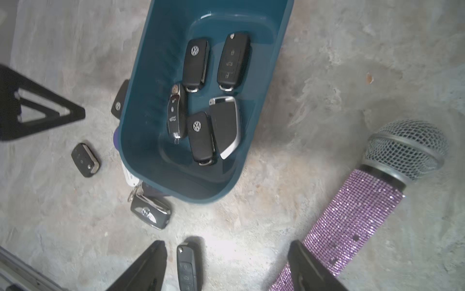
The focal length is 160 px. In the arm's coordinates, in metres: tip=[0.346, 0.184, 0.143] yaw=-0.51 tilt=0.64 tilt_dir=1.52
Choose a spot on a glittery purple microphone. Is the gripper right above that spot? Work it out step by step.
Glittery purple microphone: at (352, 218)
Going straight down, the gripper lands at: (257, 203)
Gap right in the picture: about 0.092 m
Gap up in the picture: about -0.001 m
Picture right, in the arm's axes = (cos(yaw), sin(yaw)) = (cos(-0.51), sin(-0.51)) = (0.873, -0.488)
Picture up, in the arm's axes = (-sin(yaw), cos(yaw)) = (0.488, 0.873)
Move = gap right * picture right + gap up * picture up = 0.092 * (0.873, -0.488) + (-0.001) * (0.488, 0.873) = (0.080, -0.046) m
Goal = tip + move = (0.346, 0.184) + (0.080, -0.046) = (0.426, 0.138) m
Length of the move = sqrt(0.080^2 + (-0.046)^2) = 0.092 m
Lined up (within 0.02 m)? 0.092 >= 0.02, so no
